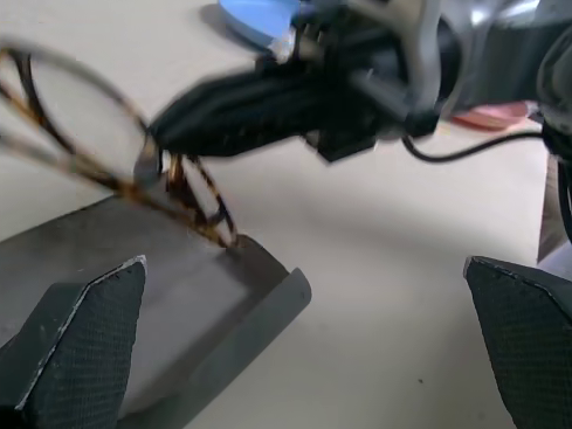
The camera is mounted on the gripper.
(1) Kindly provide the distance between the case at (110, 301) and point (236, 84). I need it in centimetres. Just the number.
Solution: 14.5
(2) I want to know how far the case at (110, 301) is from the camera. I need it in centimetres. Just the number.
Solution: 8.2
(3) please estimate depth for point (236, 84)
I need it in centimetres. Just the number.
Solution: 20.7
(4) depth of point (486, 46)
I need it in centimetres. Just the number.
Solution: 22.7
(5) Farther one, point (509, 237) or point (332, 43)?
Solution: point (509, 237)
